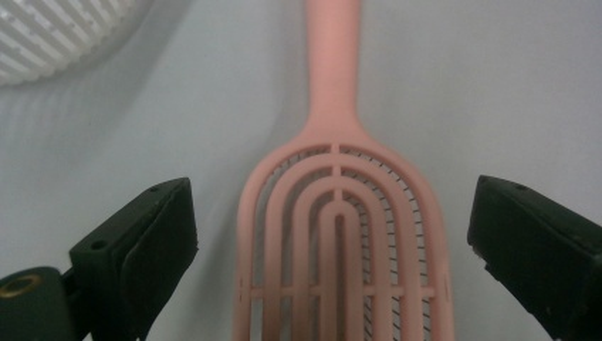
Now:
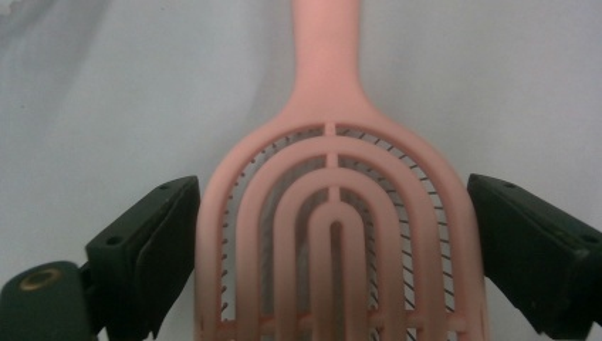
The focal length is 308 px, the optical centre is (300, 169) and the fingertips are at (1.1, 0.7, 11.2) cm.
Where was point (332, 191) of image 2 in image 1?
[337, 192]
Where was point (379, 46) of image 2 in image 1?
[372, 90]
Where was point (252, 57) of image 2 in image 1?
[273, 95]
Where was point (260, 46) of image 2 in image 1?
[280, 87]
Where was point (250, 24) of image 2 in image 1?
[273, 71]
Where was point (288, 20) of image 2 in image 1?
[302, 69]
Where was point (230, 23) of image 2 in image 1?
[257, 69]
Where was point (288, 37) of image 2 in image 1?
[301, 82]
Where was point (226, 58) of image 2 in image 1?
[253, 95]
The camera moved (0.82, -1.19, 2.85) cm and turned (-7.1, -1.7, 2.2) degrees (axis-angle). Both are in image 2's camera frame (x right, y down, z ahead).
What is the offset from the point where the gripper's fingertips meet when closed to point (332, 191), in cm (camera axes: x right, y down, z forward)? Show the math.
Same point in image 1: (337, 192)
Lens distortion: small
Corrected for the turn = (337, 192) rotated by (7.1, 1.7, -2.2) degrees = (346, 152)
Shift in y = 152 - 191 = -39 px
Pixels from centre = 152 - 169 = -17 px
Depth = (focal length * move down - pixels from centre * move ahead) / shift = (308 * (-1.19) - (-17) * 2.85) / (-39) = (-366.52 - (-48.45)) / (-39) = -318.07 / (-39) = 8.2 cm
Right of the camera = (x - centre x) * depth / focal length = (332 - 300) * 8.2 / 308 = 0.9 cm
Down from the camera = (y - centre y) * depth / focal length = (191 - 169) * 8.2 / 308 = 0.6 cm
Offset = (right, down, depth) - fingertips = (0.9, 0.6, 8.2) - (1.1, 0.7, 11.2) = (-0.2, -0.1, -3.0) cm
Would closing now pinch that exact spot? maybe
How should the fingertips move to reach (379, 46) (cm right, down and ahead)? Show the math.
Same point in image 1: (372, 90)
Lens distortion: small
Corrected for the turn = (372, 90) rotated by (7.1, 1.7, -2.2) degrees = (381, 44)
Shift in x = 381 - 379 = 2 px, too small to triangulate
Estimated depth ~ 12.3 cm
Right of the camera = (x - centre x) * depth / focal length = (379 - 300) * 12.3 / 308 = 3.2 cm
Down from the camera = (y - centre y) * depth / focal length = (46 - 169) * 12.3 / 308 = -4.9 cm
Offset = (right, down, depth) - fingertips = (3.2, -4.9, 12.3) - (1.1, 0.7, 11.2) = (2.1, -5.6, 1.1) cm
Would closing now pinch that exact spot? no
